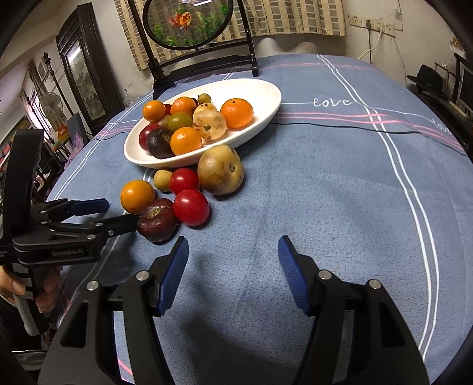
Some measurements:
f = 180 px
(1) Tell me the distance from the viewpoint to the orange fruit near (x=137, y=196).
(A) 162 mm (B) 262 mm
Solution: (A) 162 mm
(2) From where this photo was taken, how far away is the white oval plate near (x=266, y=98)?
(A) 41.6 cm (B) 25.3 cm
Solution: (B) 25.3 cm
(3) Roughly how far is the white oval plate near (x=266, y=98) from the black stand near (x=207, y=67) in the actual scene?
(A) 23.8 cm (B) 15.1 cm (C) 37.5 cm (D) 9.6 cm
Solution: (C) 37.5 cm
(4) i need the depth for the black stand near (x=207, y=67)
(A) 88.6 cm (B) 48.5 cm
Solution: (B) 48.5 cm
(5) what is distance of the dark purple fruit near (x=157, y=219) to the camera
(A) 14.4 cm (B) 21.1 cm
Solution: (A) 14.4 cm
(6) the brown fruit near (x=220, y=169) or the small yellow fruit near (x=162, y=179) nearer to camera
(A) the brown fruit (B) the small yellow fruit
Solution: (A) the brown fruit
